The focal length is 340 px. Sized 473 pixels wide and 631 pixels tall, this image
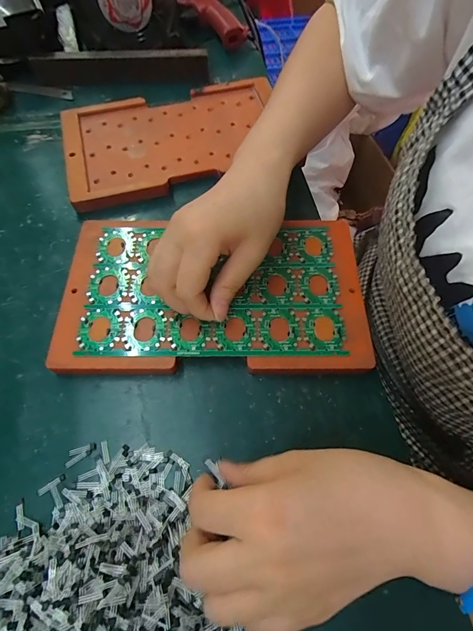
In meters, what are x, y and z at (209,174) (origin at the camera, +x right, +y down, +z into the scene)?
(-0.028, -0.146, 0.352)

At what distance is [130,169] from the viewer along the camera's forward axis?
0.344 meters

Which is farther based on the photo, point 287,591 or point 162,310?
point 162,310

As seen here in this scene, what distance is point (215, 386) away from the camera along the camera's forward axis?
10.11 inches

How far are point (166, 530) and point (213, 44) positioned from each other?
1.841 feet

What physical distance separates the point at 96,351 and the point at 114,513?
10.8 cm

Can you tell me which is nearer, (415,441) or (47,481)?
(47,481)

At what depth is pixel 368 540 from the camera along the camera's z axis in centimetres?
16.2

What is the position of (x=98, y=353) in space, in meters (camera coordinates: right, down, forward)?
(-0.101, 0.028, 0.251)

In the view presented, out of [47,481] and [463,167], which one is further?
[47,481]

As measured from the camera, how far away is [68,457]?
232mm

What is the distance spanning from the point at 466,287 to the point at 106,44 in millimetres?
491

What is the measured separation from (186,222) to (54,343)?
13.4 cm

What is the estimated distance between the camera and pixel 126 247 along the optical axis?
291mm

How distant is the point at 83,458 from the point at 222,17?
1.828 ft

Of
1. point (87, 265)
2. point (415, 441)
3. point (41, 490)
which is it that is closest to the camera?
point (41, 490)

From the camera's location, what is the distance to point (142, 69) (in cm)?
41.0

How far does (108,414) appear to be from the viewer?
0.807 ft

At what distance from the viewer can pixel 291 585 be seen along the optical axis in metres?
0.156

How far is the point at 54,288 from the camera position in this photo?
0.294 metres

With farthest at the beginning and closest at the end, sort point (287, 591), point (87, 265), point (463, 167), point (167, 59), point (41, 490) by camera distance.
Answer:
point (167, 59) → point (87, 265) → point (41, 490) → point (463, 167) → point (287, 591)

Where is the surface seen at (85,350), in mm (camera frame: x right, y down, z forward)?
(-111, 25, 251)

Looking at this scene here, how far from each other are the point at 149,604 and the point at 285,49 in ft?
4.363
